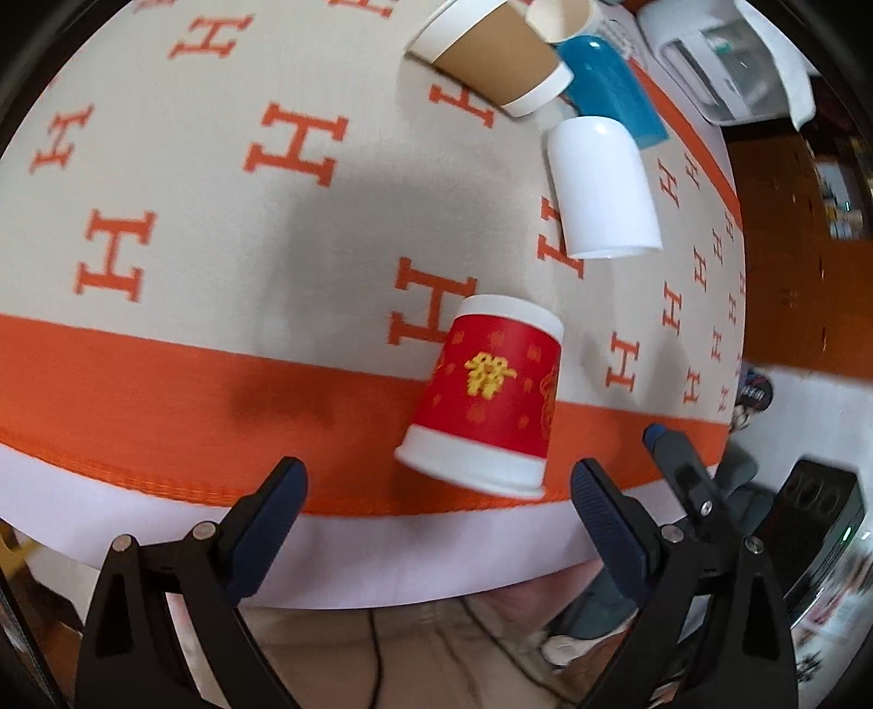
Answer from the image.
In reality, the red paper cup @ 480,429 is 5.3 cm wide.
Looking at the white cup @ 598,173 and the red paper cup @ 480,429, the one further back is the white cup.
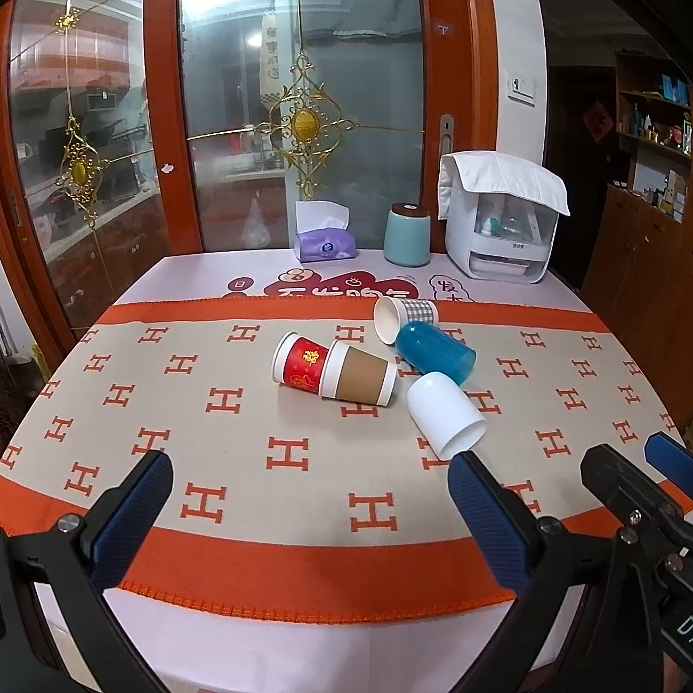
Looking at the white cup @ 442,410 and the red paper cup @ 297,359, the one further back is the red paper cup.
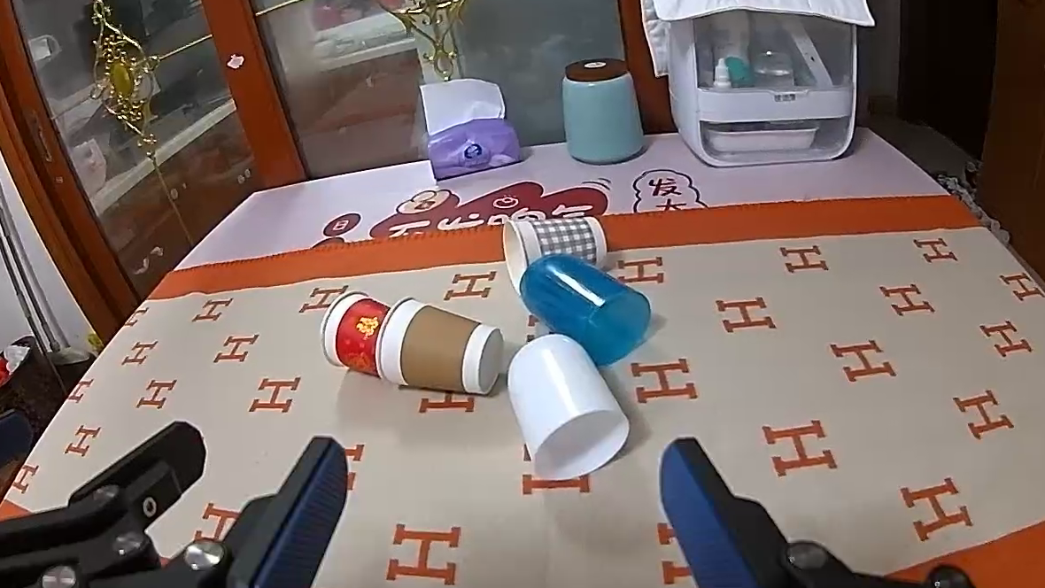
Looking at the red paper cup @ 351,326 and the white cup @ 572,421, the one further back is the red paper cup.
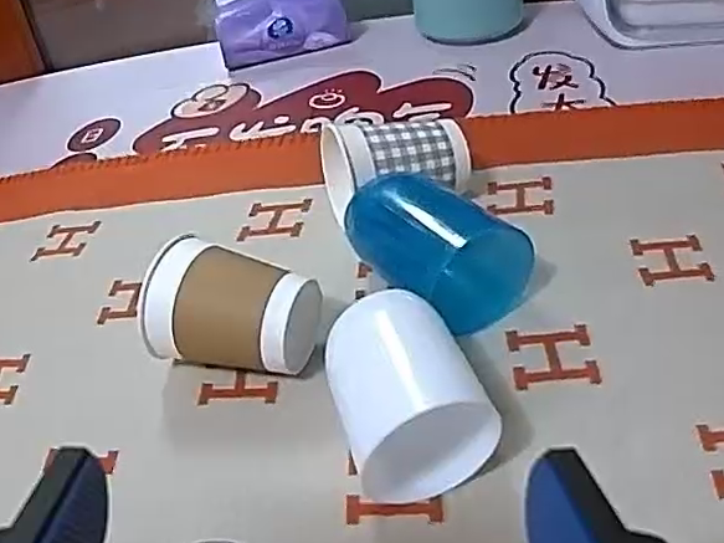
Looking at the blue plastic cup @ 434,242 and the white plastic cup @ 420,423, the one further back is the blue plastic cup.
